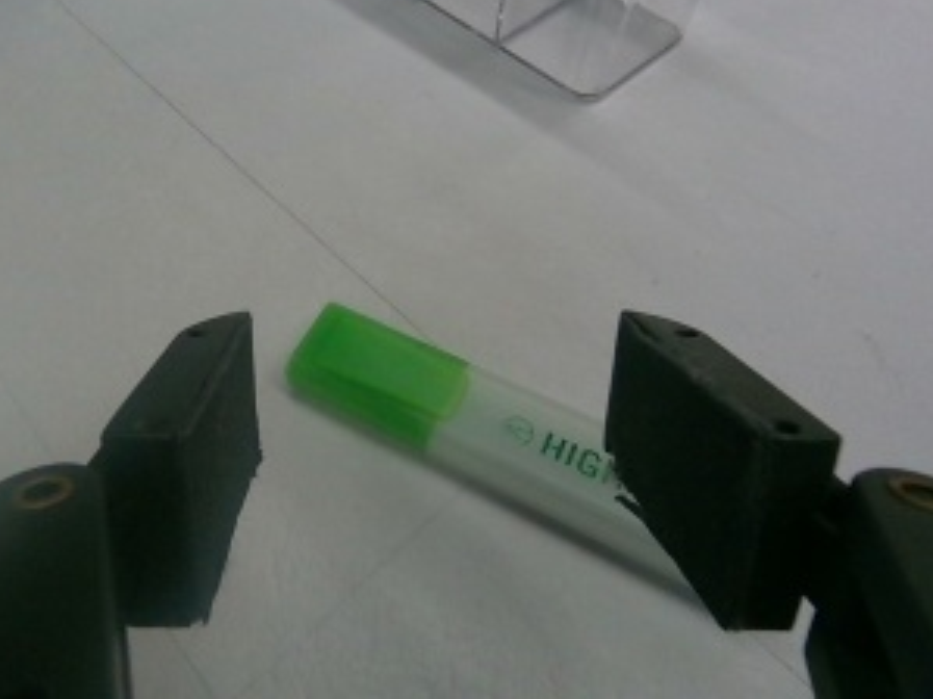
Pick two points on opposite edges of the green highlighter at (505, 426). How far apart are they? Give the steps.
Real size: about 2.4 cm
Opposite edges: (478, 482), (523, 390)
Apparent size = sqrt((523 - 478)^2 + (482 - 390)^2) = 102 px
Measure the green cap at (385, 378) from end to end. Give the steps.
Real size: about 4.0 cm
Opposite edges: (303, 339), (452, 410)
Apparent size = sqrt((452 - 303)^2 + (410 - 339)^2) = 165 px
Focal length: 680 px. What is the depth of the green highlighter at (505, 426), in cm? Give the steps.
Depth = focal length * real size / apparent size = 680 * 2.4 / 102 = 16.0 cm
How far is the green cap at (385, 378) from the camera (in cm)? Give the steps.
Depth = focal length * real size / apparent size = 680 * 4.0 / 165 = 16.5 cm
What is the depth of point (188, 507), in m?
0.07
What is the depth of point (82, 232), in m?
0.20
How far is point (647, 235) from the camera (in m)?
0.20
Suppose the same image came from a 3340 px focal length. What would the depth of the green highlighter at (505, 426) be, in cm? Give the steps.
Depth = focal length * real size / apparent size = 3340 * 2.4 / 102 = 78.6 cm
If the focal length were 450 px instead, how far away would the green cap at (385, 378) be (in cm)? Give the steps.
Depth = focal length * real size / apparent size = 450 * 4.0 / 165 = 10.9 cm
